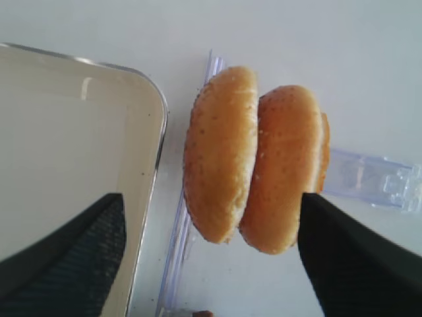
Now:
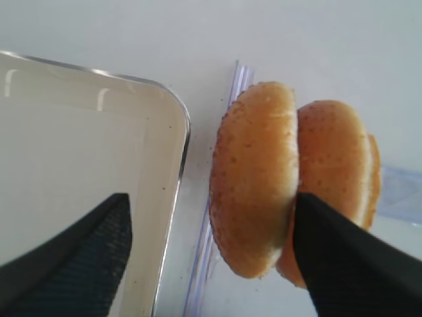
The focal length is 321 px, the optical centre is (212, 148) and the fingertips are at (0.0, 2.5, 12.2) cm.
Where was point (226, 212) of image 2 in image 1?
[196, 179]
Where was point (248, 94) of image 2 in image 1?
[217, 76]
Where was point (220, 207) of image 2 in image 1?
[191, 176]
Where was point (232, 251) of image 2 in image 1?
[201, 216]
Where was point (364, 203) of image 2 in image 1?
[316, 170]
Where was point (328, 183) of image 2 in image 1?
[285, 153]
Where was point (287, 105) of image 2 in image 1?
[249, 84]
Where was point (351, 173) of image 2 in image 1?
[304, 144]
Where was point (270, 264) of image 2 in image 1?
[233, 224]
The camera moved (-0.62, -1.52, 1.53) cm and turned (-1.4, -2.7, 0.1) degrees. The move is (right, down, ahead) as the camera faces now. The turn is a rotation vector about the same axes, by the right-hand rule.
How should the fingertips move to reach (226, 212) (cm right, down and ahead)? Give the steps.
Match in image 1: (196, 179)
Lens distortion: small
Corrected for the turn = (196, 179) rotated by (1.4, 2.7, -0.1) degrees = (211, 171)
Shift in y = 171 - 212 = -41 px
Pixels from centre = 171 - 148 = 23 px
Depth = (focal length × move down - pixels from centre × move ahead) / shift = (321 × (-1.52) - 23 × 1.53) / (-41) = (-487.92 - 35.19) / (-41) = -523.11 / (-41) = 12.8 cm
Right of the camera = (x - centre x) × depth / focal length = (226 - 212) × 12.8 / 321 = 0.6 cm
Down from the camera = (y - centre y) × depth / focal length = (212 - 148) × 12.8 / 321 = 2.6 cm
From the fingertips = (right, down, depth) - fingertips = (0.6, 2.6, 12.8) - (0.0, 2.5, 12.2) = (0.6, 0.1, 0.6) cm
Would closing now pinch that exact spot? yes
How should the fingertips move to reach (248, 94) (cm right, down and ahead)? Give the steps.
Match in image 1: (217, 76)
Lens distortion: small
Corrected for the turn = (217, 76) rotated by (1.4, 2.7, -0.1) degrees = (232, 68)
Shift in y = 68 - 94 = -26 px
Pixels from centre = 68 - 148 = -80 px
Depth = (focal length × move down - pixels from centre × move ahead) / shift = (321 × (-1.52) - (-80) × 1.53) / (-26) = (-487.92 - (-122.4)) / (-26) = -365.52 / (-26) = 14.1 cm
Right of the camera = (x - centre x) × depth / focal length = (248 - 212) × 14.1 / 321 = 1.6 cm
Down from the camera = (y - centre y) × depth / focal length = (94 - 148) × 14.1 / 321 = -2.4 cm
From the fingertips = (right, down, depth) - fingertips = (1.6, -2.4, 14.1) - (0.0, 2.5, 12.2) = (1.6, -4.9, 1.9) cm
Would closing now pinch that exact spot? no
